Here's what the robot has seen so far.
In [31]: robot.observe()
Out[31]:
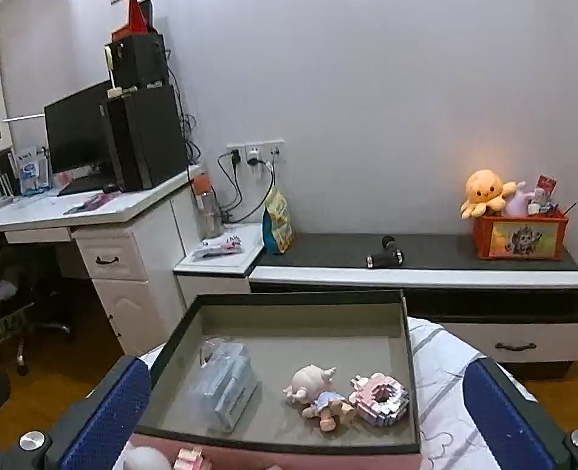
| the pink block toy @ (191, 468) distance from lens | 26.6 cm |
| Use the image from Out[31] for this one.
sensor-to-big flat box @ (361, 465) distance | 26.8 cm |
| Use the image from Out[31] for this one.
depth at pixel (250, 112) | 144.3 cm |
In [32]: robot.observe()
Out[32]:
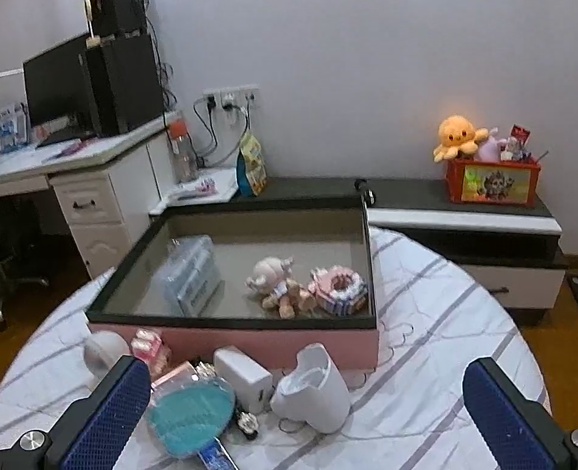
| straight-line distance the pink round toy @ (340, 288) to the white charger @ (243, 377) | 15.0 cm |
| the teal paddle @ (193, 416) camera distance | 25.8 cm |
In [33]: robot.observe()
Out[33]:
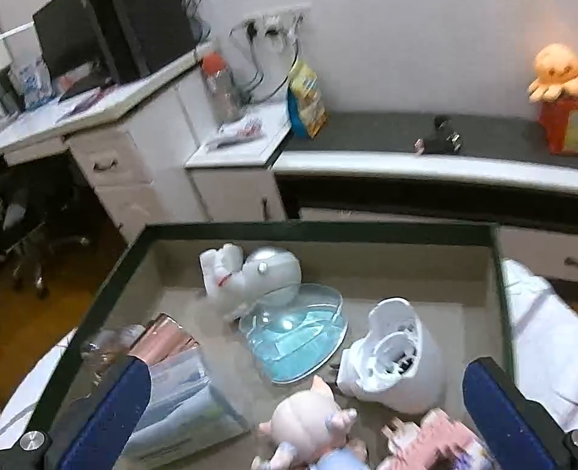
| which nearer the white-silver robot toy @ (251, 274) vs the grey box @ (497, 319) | the grey box |
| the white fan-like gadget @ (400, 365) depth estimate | 18.4 cm |
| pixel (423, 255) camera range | 25.1 cm |
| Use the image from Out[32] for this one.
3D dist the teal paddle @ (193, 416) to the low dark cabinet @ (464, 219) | 110.5 cm |
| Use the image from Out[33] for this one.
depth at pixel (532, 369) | 19.2 cm |
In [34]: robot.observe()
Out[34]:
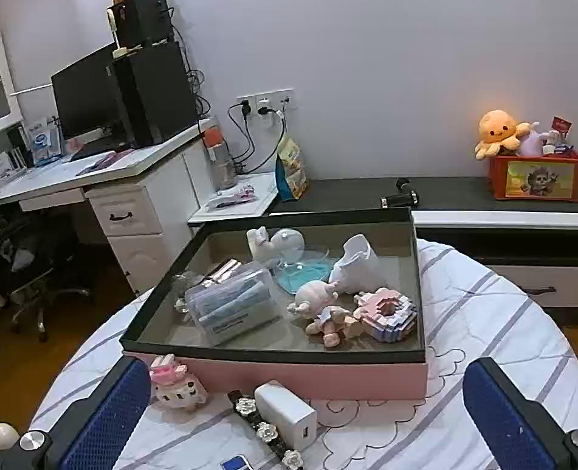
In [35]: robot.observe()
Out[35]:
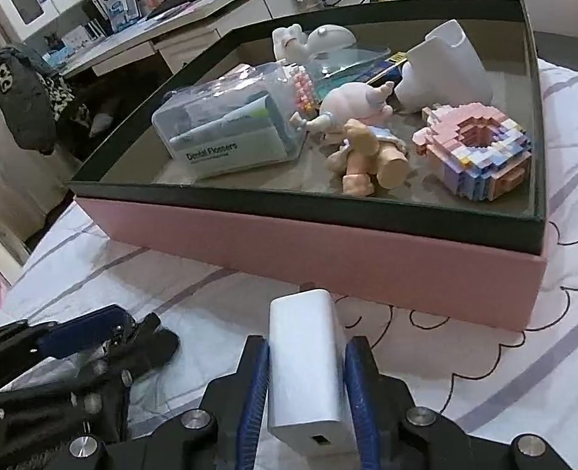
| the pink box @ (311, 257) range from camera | 14.9 cm |
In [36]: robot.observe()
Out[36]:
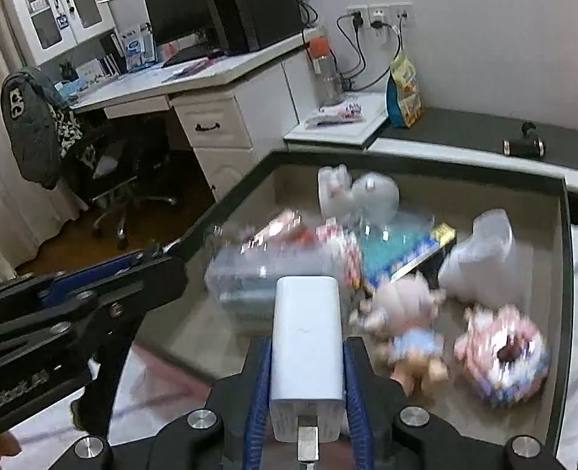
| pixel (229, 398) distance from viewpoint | 8.6 cm |
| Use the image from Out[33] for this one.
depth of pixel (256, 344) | 24.9 cm |
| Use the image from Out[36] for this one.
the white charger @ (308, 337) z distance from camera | 11.6 cm |
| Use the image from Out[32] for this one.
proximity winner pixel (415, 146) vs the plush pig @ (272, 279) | the plush pig @ (272, 279) |
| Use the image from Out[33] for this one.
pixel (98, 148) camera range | 101.6 cm |
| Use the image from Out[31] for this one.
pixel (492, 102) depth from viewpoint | 115.8 cm |
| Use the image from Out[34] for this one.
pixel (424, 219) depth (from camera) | 111.9 cm |
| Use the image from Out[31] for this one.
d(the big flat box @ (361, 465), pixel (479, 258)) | 111.6 cm |
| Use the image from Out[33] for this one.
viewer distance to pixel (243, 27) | 115.9 cm |
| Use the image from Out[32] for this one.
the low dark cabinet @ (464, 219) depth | 113.4 cm |
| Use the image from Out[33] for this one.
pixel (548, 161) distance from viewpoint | 82.0 cm |
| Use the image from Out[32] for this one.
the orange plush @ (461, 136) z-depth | 115.9 cm |
